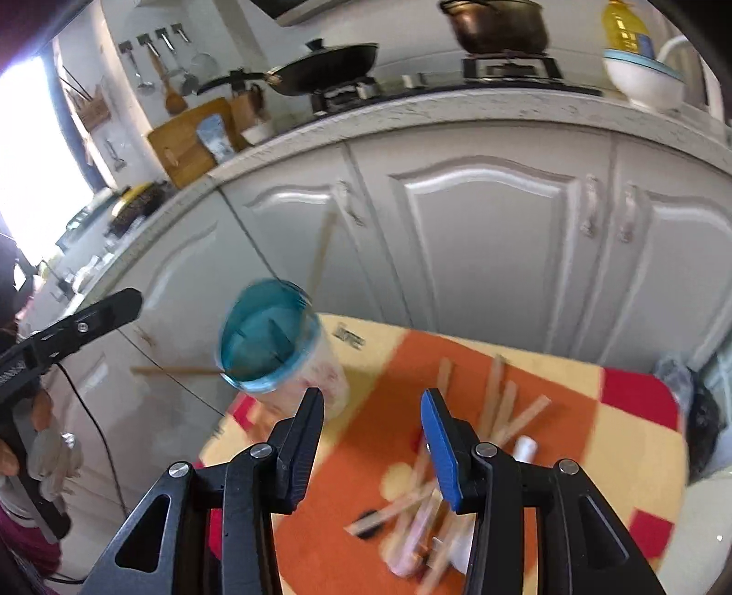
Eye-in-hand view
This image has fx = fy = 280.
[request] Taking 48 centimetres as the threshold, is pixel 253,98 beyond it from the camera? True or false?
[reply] True.
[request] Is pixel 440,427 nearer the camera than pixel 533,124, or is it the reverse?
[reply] pixel 440,427
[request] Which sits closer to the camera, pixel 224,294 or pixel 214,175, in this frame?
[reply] pixel 214,175
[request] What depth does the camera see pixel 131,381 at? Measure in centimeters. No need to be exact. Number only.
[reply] 52
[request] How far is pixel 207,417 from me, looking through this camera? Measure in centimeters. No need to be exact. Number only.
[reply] 72
